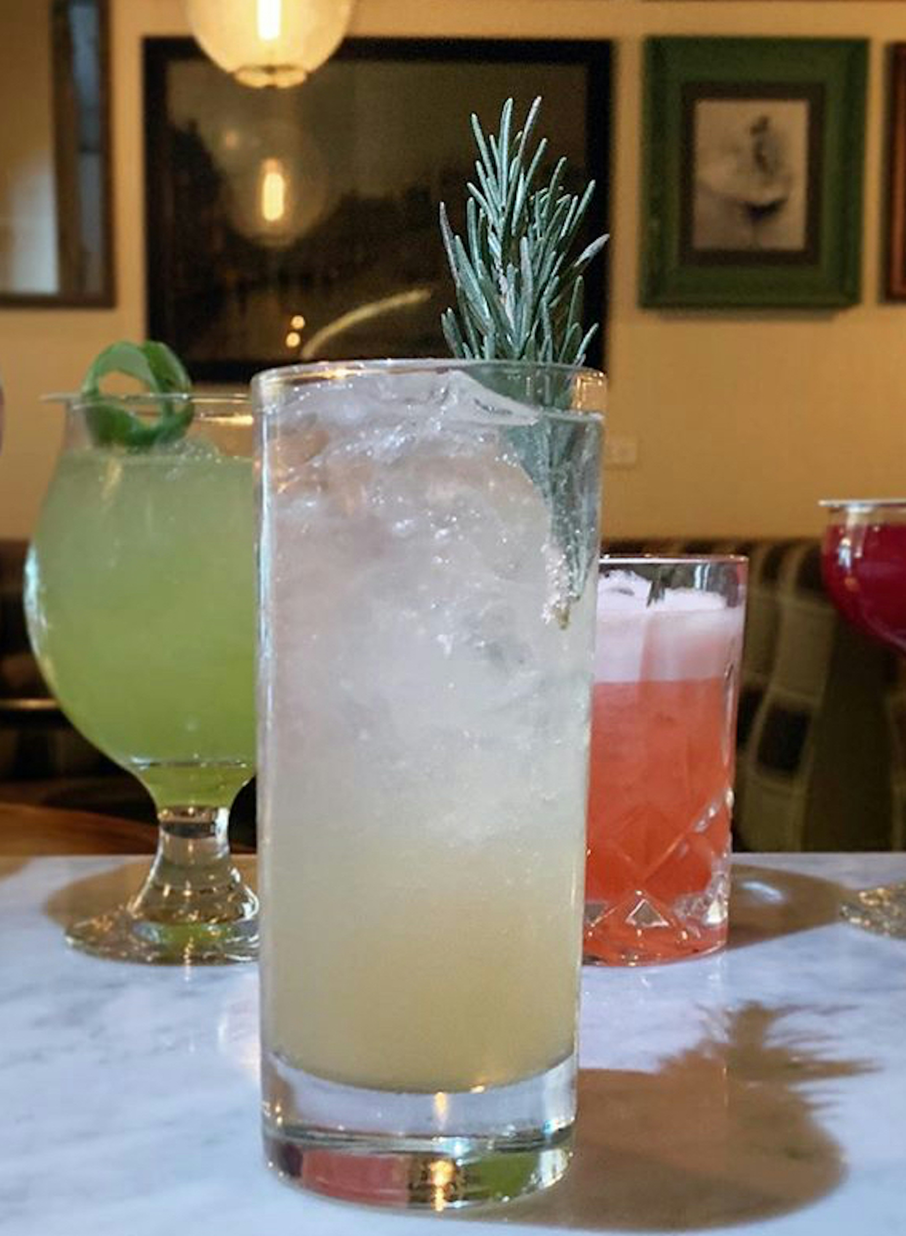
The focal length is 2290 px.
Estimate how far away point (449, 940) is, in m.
0.40
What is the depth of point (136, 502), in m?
0.57
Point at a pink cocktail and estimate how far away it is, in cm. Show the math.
Position in the image: (663, 759)
Opposite edges: (648, 959), (677, 559)
Apparent size = sqrt((677 - 648)**2 + (959 - 559)**2) = 401 px
True size ~ 10.0 cm
Depth = focal length * true size / apparent size = 2290 * 10.0 / 401 = 57.1 cm
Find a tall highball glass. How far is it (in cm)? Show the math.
Position in the image: (426, 769)
Opposite edges: (414, 1201), (433, 361)
Apparent size = sqrt((433 - 414)**2 + (1201 - 361)**2) = 840 px
True size ~ 14.8 cm
Depth = focal length * true size / apparent size = 2290 * 14.8 / 840 = 40.3 cm
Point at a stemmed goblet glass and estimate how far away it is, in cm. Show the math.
Position in the image: (158, 647)
Opposite edges: (139, 399), (183, 958)
Apparent size = sqrt((183 - 139)**2 + (958 - 399)**2) = 561 px
True size ~ 14.1 cm
Depth = focal length * true size / apparent size = 2290 * 14.1 / 561 = 57.6 cm
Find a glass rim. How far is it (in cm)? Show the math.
Position in the image: (415, 368)
Opposite edges: (252, 378), (601, 371)
Apparent size = sqrt((601 - 252)**2 + (378 - 371)**2) = 349 px
True size ~ 6.1 cm
Depth = focal length * true size / apparent size = 2290 * 6.1 / 349 = 40.0 cm
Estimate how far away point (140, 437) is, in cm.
57.8
